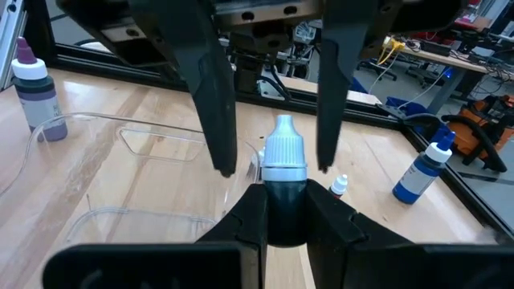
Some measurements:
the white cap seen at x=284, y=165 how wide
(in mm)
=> I'd estimate 15 mm.
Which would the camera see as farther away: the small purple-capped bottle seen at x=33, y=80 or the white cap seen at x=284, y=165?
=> The small purple-capped bottle sits farther back.
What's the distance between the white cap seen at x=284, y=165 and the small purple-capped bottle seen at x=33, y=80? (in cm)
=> The distance is about 32.3 cm.
